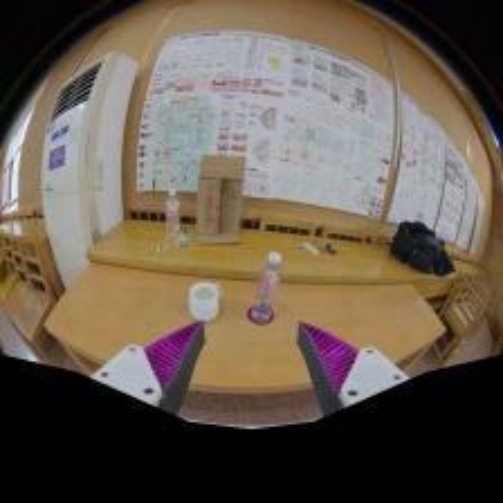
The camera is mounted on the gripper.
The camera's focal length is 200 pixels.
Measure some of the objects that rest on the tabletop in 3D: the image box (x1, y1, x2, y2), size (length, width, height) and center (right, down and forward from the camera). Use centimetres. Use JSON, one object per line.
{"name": "white mug", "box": [189, 283, 222, 321], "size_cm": [9.4, 8.1, 10.0], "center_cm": [-13.9, 15.9, 57.4]}

